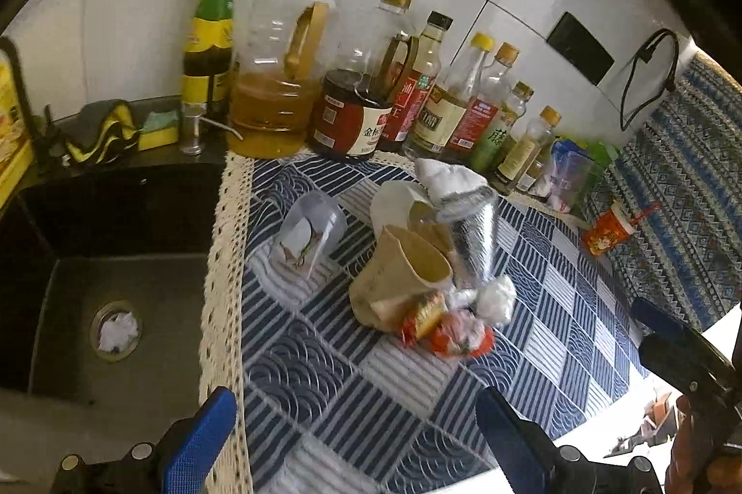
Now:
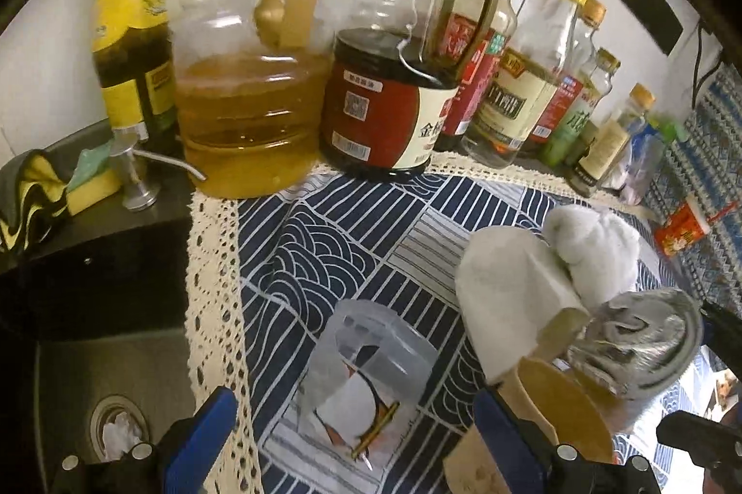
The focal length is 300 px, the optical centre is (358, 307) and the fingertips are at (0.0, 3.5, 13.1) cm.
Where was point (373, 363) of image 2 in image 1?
[312, 213]
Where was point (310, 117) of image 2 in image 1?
[303, 119]
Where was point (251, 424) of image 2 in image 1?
[243, 251]
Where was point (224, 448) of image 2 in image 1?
[224, 263]
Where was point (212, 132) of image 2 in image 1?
[248, 117]
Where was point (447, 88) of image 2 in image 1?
[382, 108]
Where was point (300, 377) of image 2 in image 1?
[275, 234]
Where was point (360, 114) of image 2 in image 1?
[330, 120]
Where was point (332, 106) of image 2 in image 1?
[316, 115]
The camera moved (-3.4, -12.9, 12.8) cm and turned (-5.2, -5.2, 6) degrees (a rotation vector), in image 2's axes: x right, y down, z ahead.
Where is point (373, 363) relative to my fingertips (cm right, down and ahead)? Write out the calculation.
In image 1: (312, 213)
Lens distortion: small
Corrected for the turn = (312, 213) rotated by (5.2, 5.2, -6) degrees = (327, 188)
Shift in y = 188 - 363 = -175 px
Pixels from centre = 188 - 307 = -119 px
Depth = (focal length × move down - pixels from centre × move ahead) / shift = (300 × (-12.9) - (-119) × 12.8) / (-175) = (-3870 - (-1523.2)) / (-175) = -2346.8 / (-175) = 13.4 cm
Right of the camera = (x - centre x) × depth / focal length = (373 - 358) × 13.4 / 300 = 0.7 cm
Down from the camera = (y - centre y) × depth / focal length = (363 - 307) × 13.4 / 300 = 2.5 cm
From the fingertips = (right, down, depth) - fingertips = (0.7, 2.5, 13.4) - (0.0, 3.5, 13.1) = (0.7, -1.0, 0.3) cm
Between the fingers? maybe
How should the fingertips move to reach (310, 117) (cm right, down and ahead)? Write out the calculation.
In image 1: (303, 119)
Lens distortion: too large to triangulate
Estimated depth ≈ 18.9 cm
Right of the camera ≈ -3.6 cm
Down from the camera ≈ -14.2 cm
From the fingertips = (right, down, depth) - fingertips = (-3.6, -14.2, 18.9) - (0.0, 3.5, 13.1) = (-3.6, -17.7, 5.8) cm
Between the fingers? no
